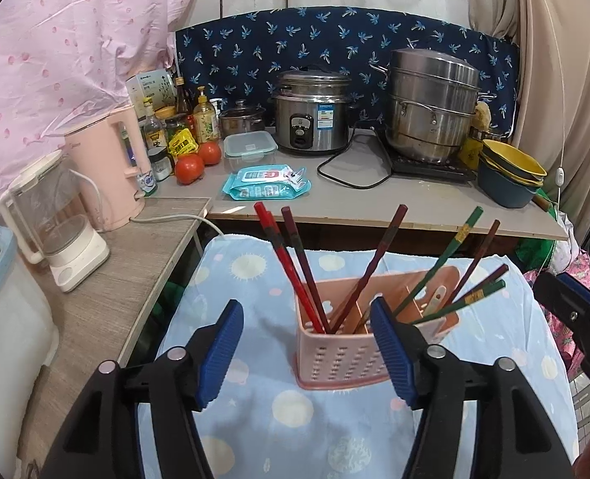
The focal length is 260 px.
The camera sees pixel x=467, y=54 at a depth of 64 centimeters.
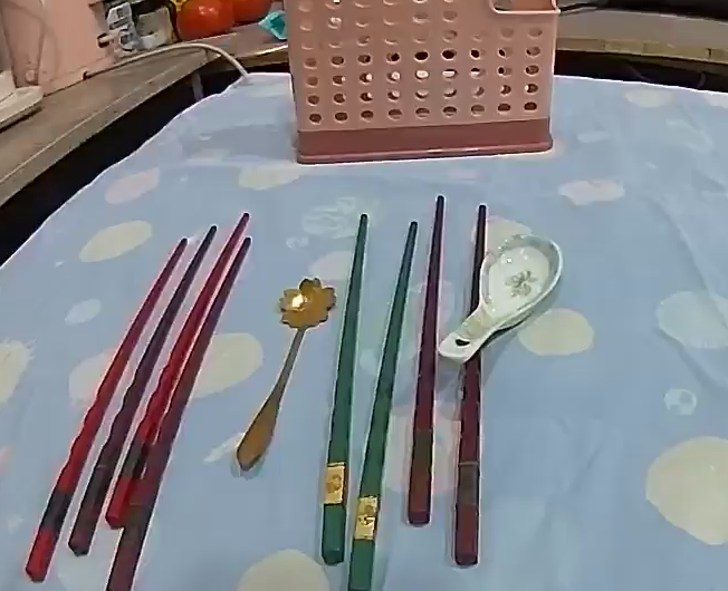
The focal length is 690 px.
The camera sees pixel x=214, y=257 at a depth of 41 centimeters.
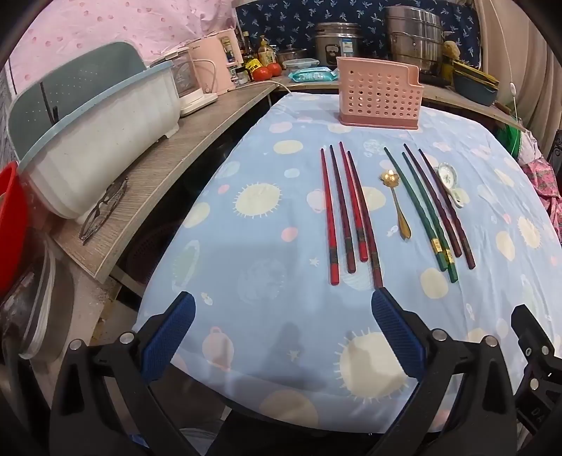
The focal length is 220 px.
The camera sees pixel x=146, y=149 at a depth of 37 centimeters.
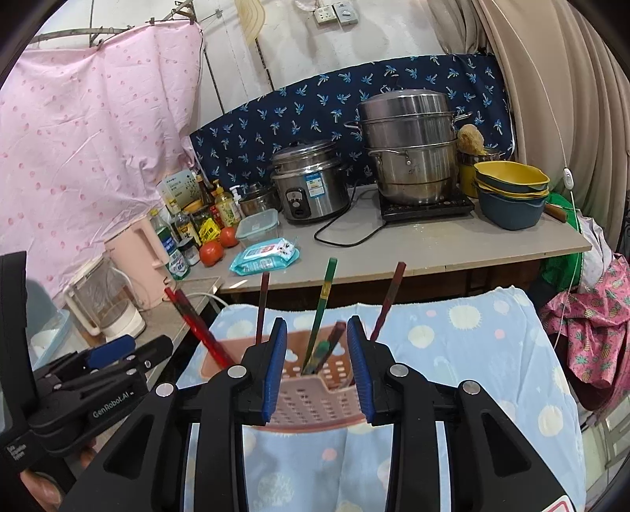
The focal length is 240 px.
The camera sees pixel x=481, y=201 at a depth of 56 centimeters.
